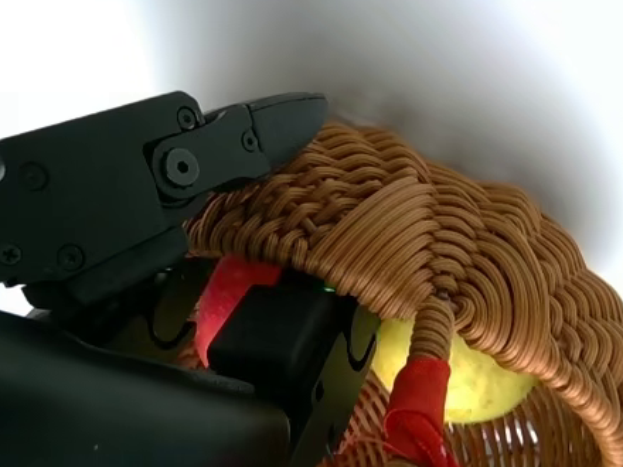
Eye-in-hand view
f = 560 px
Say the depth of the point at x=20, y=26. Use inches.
Its depth is about 7.9 in.

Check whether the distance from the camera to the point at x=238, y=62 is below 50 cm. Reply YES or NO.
YES

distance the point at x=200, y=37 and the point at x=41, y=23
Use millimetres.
It comes to 59 mm.

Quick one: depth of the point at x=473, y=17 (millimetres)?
The camera is 174 mm from the point at x=473, y=17.

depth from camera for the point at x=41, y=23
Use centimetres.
19.8 cm, roughly.

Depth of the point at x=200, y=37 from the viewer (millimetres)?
It's roughly 193 mm from the lens.

